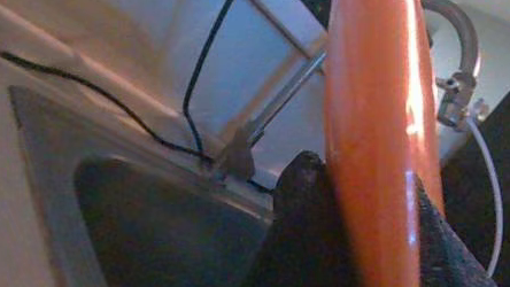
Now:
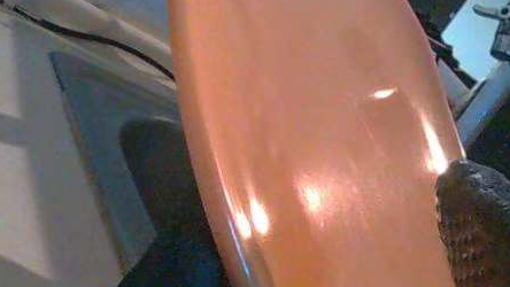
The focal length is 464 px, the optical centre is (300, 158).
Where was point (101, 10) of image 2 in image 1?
[66, 46]
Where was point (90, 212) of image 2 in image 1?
[38, 259]
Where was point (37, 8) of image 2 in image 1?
[0, 40]
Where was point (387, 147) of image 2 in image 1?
hidden
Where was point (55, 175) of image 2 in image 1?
[5, 218]
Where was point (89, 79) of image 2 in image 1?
[46, 116]
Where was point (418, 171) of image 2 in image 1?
hidden
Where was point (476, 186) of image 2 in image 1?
on the gripper
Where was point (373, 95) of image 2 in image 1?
hidden
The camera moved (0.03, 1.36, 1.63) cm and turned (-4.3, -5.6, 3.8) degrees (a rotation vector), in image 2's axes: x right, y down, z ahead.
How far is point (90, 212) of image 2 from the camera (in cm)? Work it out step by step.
Match in image 1: (38, 259)
Lens distortion: small
Corrected for the turn = (38, 259) rotated by (4.3, 5.6, -3.8) degrees = (104, 234)
Parallax in y = 234 − 212 = 22 px
Pixels from centre = 234 − 158 = 76 px
Depth = (focal length × move down − pixels from centre × move ahead) ÷ parallax = (464 × 1.36 − 76 × 1.63) ÷ 22 = (631.04 − 123.88) ÷ 22 = 507.16 ÷ 22 = 23.1 cm
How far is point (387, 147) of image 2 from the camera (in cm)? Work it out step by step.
Match in image 1: hidden, so can't triangulate
Estimated depth ≈ 19.5 cm
